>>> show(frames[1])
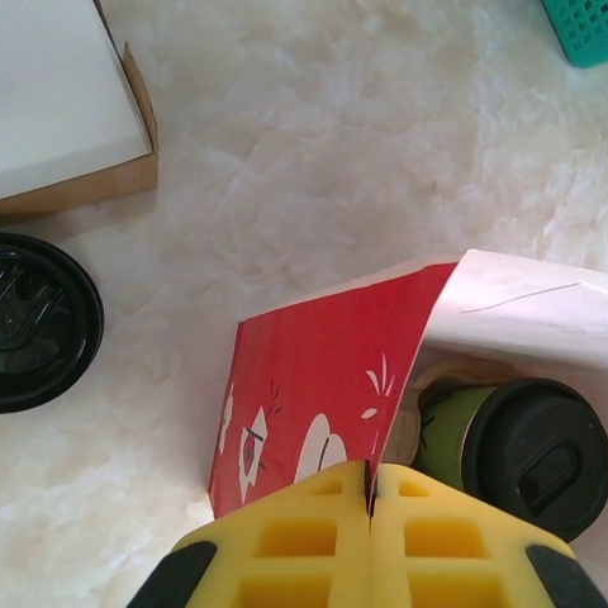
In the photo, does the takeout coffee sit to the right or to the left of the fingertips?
Right
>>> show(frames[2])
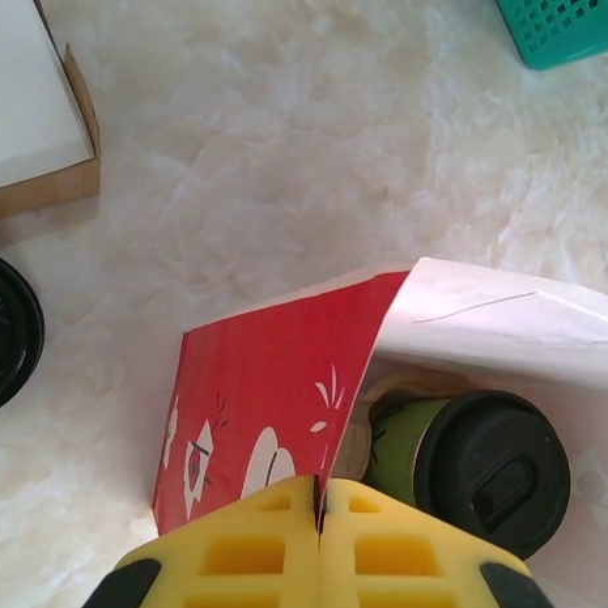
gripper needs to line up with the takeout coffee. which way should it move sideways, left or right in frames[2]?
Right
